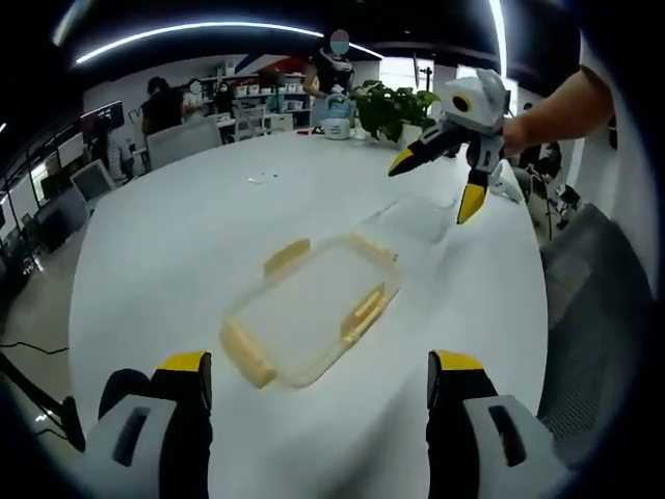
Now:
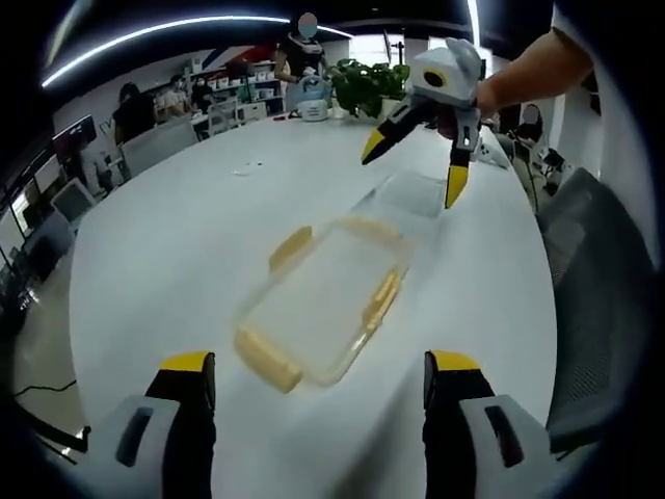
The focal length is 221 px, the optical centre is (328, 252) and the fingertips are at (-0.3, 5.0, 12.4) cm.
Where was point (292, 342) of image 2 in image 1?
[273, 343]
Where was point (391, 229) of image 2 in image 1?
[388, 250]
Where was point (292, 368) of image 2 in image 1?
[266, 365]
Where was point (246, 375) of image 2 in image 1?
[228, 367]
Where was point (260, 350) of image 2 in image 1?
[242, 346]
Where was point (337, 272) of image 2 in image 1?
[327, 285]
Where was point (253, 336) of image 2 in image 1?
[238, 331]
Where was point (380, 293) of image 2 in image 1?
[361, 310]
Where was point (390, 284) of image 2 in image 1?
[373, 302]
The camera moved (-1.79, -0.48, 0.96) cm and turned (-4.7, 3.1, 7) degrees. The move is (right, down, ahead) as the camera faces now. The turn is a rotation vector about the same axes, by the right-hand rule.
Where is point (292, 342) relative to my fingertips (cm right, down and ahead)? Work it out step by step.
Same point in image 1: (273, 343)
Lens distortion: small
With the camera's turn undone = (273, 343) rotated by (4.7, -3.1, -7) degrees = (272, 330)
Shift in x = 272 − 292 = -20 px
Pixels from centre = 272 − 328 = -56 px
Depth = (focal length × move right − pixels from centre × move ahead) / shift = (221 × (-1.79) − (-56) × 0.96) / (-20) = (-395.59 − (-53.76)) / (-20) = -341.83 / (-20) = 17.1 cm
Right of the camera ≈ -3.0 cm
Down from the camera ≈ 7.5 cm
Offset = (right, down, depth) − fingertips = (-3.0, 7.5, 17.1) − (-0.3, 5.0, 12.4) = (-2.7, 2.5, 4.7) cm
Between the fingers? no
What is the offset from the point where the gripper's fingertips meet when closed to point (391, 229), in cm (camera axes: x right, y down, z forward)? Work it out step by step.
Same point in image 1: (388, 250)
Lens distortion: small
With the camera's turn undone = (388, 250) rotated by (4.7, -3.1, -7) degrees = (374, 225)
Shift in x = 374 − 391 = -17 px
Pixels from centre = 374 − 328 = 46 px
Depth = (focal length × move right − pixels from centre × move ahead) / shift = (221 × (-1.79) − 46 × 0.96) / (-17) = (-395.59 − 44.16) / (-17) = -439.75 / (-17) = 25.9 cm
Right of the camera ≈ 7.6 cm
Down from the camera ≈ -2.8 cm
Offset = (right, down, depth) − fingertips = (7.6, -2.8, 25.9) − (-0.3, 5.0, 12.4) = (7.9, -7.8, 13.5) cm
Between the fingers? no
